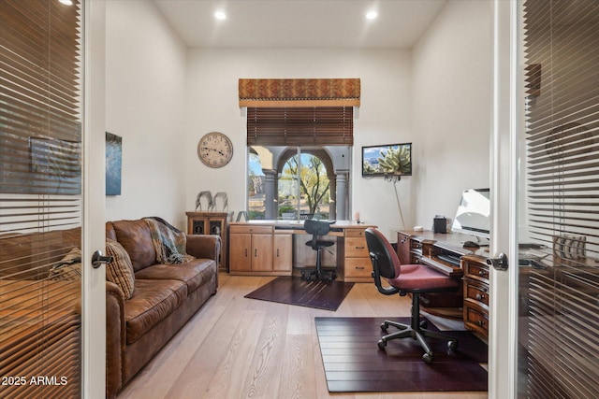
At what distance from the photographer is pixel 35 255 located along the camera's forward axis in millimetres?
893

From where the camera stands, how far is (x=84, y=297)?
1086mm

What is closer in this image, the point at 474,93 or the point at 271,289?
the point at 474,93

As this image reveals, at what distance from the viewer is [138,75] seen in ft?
10.6

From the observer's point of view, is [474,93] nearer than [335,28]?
Yes

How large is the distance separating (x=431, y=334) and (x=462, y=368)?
308mm

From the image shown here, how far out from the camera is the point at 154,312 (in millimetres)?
1948

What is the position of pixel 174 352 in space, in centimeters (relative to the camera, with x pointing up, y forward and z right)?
(-116, 213, -94)

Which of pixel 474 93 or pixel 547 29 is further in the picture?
pixel 474 93

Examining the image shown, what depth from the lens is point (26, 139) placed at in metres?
0.86

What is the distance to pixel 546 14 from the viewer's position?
3.24 feet

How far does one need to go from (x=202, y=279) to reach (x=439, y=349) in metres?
2.19

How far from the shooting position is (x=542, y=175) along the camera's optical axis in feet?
3.33

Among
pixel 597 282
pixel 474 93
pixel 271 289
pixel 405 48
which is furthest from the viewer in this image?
pixel 405 48

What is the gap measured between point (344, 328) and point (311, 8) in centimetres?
382

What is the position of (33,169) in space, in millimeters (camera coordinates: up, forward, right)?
(95, 891, -840)

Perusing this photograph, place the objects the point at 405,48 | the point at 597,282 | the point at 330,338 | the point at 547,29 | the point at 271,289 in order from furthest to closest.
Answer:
the point at 405,48 > the point at 271,289 > the point at 330,338 > the point at 547,29 > the point at 597,282

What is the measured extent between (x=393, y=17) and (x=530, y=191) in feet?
12.2

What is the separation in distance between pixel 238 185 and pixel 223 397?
3.34 metres

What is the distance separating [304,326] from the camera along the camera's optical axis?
260 cm

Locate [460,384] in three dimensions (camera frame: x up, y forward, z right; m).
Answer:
(-1.17, 1.79, 1.02)

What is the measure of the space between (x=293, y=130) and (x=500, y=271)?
3913 mm

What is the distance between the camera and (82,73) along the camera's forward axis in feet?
3.56
